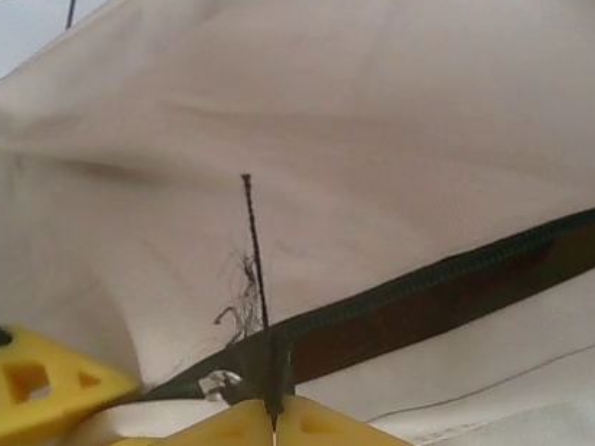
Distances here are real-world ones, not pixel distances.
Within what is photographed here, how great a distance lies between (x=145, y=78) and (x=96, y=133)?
0.123ft

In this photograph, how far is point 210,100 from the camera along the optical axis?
27.4 cm

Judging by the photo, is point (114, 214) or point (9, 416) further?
point (114, 214)

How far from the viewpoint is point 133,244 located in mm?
264

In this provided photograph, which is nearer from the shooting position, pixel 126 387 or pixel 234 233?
pixel 126 387

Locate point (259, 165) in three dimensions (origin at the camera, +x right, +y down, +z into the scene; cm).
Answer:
(-1.8, -2.6, 26.0)

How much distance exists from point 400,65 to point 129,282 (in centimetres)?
15.5

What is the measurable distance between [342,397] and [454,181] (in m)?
0.099

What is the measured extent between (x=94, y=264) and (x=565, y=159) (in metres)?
0.209

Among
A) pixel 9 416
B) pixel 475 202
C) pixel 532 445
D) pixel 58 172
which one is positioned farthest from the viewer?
pixel 58 172

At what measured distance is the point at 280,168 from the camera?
0.258 metres

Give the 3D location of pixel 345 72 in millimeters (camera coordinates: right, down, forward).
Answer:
(22, -68, 259)

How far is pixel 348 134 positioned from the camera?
25.5 centimetres

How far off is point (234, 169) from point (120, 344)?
93 mm

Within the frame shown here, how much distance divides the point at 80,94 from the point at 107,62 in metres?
0.022

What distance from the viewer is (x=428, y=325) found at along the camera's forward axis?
0.209 m

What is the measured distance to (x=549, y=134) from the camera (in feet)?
0.751

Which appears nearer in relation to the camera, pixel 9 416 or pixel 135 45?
pixel 9 416

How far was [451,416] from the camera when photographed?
0.627 ft

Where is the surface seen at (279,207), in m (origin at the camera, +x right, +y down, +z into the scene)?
(-0.008, -0.007, 0.252)

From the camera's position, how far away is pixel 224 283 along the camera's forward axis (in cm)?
24.7

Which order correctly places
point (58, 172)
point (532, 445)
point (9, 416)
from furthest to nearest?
1. point (58, 172)
2. point (532, 445)
3. point (9, 416)

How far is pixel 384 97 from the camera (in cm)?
25.2
